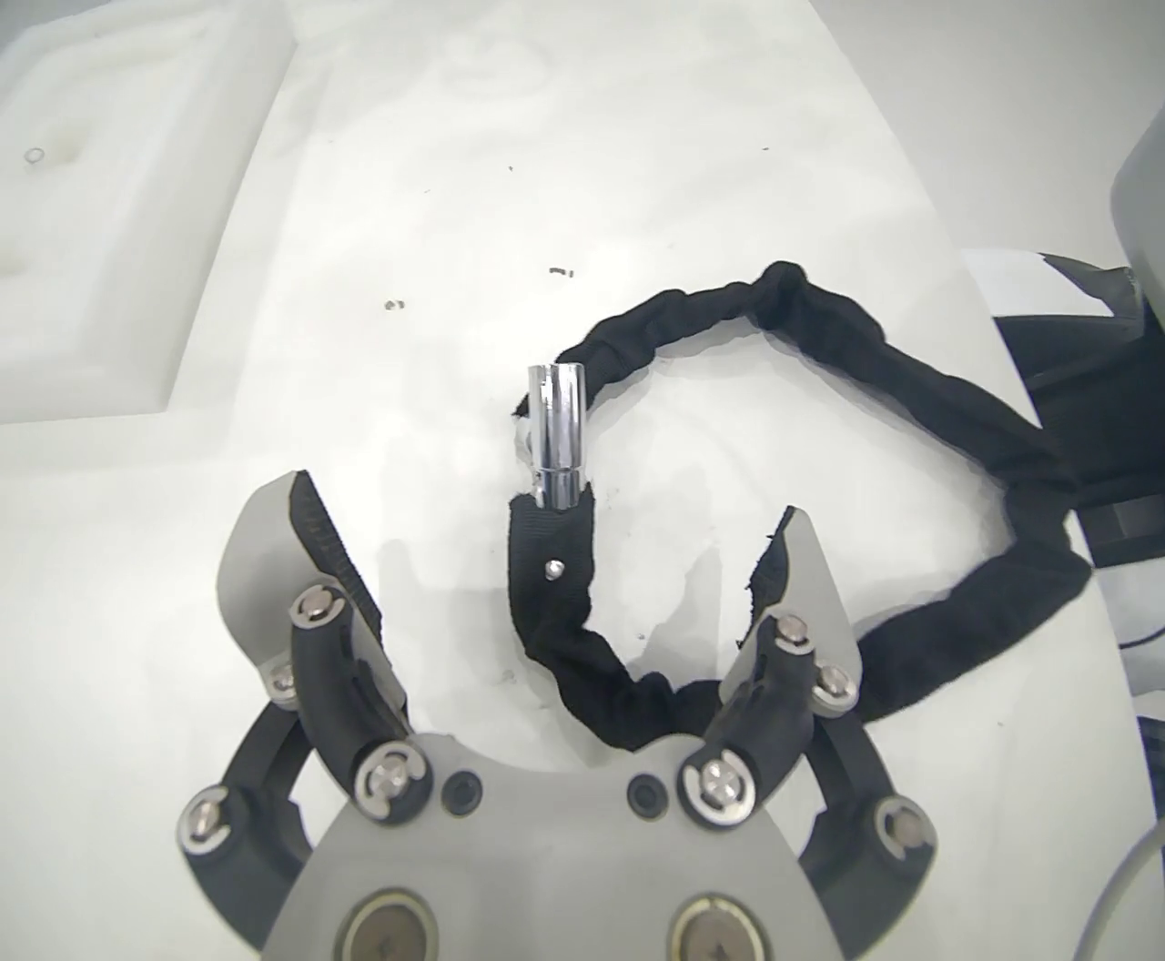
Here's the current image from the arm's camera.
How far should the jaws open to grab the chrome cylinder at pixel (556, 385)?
About 0.7 in

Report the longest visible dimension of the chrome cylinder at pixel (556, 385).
About 1.8 in

